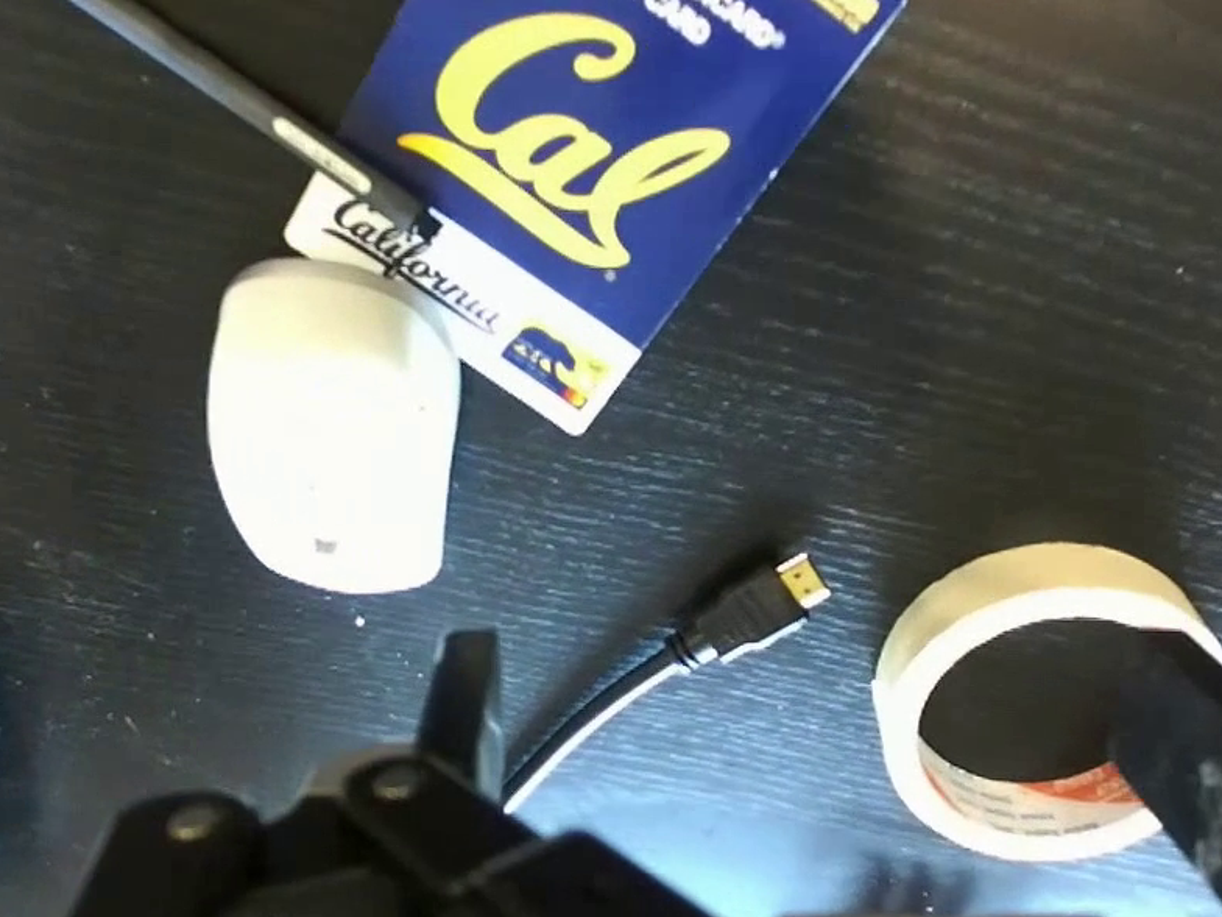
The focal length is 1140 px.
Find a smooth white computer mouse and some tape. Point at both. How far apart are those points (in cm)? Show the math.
Smooth white computer mouse: pixel (335, 376), depth ≈ 27.8 cm
Tape: pixel (1076, 816), depth ≈ 34.2 cm
Difference in the image plane ≈ 23.9 cm
Depth difference = 34.2 - 27.8 = 6.4 cm
Straight-line distance = sqrt(difference in the image plane^2 + depth difference^2) = sqrt(23.9^2 + 6.4^2) = 24.7 cm
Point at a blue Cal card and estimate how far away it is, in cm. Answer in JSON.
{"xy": [591, 122], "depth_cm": 27.4}
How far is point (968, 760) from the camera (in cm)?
35.7
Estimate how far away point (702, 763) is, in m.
0.368
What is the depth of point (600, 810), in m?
0.381
